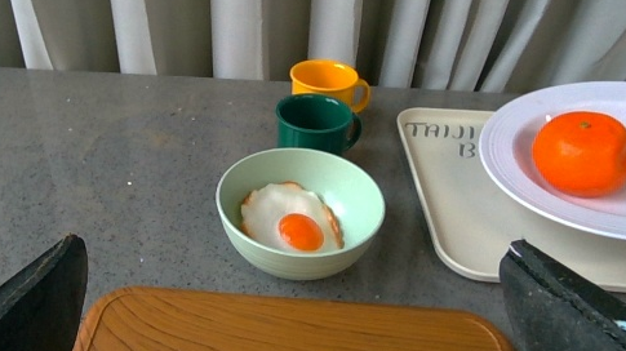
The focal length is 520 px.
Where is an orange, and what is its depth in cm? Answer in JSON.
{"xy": [584, 151], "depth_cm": 42.6}
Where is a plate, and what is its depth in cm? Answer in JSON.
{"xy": [624, 214], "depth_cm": 42.8}
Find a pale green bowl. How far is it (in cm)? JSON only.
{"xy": [349, 190], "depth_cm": 43.6}
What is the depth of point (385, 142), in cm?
57.1
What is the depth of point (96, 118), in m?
0.61
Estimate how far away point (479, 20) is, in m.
0.63
